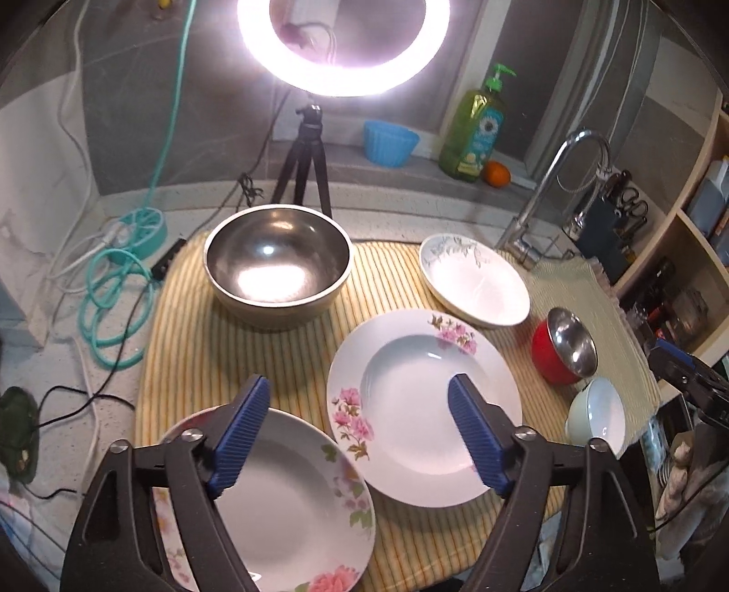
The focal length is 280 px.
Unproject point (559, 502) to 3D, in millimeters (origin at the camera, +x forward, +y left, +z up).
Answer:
(202, -237, -238)

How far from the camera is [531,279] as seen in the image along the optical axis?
451mm

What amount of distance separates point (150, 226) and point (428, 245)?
43.7cm

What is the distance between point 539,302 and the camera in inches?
16.36

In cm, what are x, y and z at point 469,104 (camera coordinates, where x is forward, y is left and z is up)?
(41.9, -21.7, 39.1)

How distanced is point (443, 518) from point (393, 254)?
13.36 inches

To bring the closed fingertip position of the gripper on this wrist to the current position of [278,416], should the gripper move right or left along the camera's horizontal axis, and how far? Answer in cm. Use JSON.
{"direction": "left", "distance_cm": 6.2}

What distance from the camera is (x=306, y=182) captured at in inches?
16.76

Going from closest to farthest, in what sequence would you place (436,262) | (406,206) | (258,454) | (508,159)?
(258,454)
(436,262)
(406,206)
(508,159)

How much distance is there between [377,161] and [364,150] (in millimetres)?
41

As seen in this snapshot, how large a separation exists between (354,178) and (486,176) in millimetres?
332

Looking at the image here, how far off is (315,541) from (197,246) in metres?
0.362

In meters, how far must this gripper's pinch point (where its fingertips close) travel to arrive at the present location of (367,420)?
0.116

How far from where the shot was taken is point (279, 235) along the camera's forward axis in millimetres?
298

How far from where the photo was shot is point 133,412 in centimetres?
20.5

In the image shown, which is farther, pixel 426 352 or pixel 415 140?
pixel 415 140

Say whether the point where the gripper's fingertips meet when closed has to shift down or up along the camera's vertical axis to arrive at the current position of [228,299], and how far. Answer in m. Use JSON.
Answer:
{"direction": "up", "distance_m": 0.037}

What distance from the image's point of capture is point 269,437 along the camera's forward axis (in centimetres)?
19.2

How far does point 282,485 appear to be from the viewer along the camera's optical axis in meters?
0.184

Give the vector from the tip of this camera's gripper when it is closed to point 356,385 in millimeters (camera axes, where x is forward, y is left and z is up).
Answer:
(107, 3, -37)

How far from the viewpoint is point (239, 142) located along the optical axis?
0.376m

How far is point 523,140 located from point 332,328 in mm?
799

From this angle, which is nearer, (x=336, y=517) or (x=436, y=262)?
(x=336, y=517)

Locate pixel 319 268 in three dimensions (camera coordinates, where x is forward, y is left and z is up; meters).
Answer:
(0.299, 0.044, 0.037)

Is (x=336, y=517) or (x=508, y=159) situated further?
(x=508, y=159)

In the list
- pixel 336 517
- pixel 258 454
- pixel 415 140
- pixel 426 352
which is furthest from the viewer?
pixel 415 140

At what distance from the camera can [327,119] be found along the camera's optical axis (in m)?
0.481
